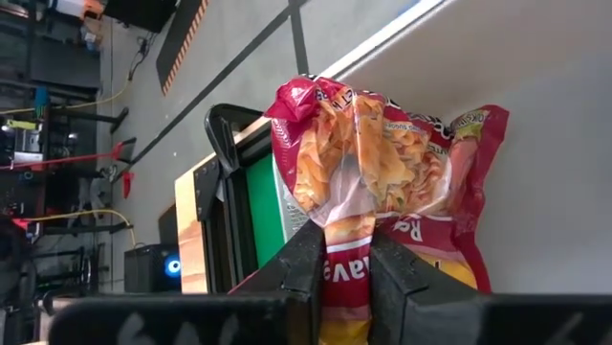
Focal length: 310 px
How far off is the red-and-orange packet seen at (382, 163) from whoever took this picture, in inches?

The camera is 3.4 in from the red-and-orange packet seen at (382, 163).

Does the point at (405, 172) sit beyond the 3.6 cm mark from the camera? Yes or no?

Yes.

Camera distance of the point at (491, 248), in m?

It's 0.156 m away.

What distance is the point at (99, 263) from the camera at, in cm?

Roughly 379.5 cm from the viewpoint.

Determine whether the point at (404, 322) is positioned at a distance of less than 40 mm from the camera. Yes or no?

No.

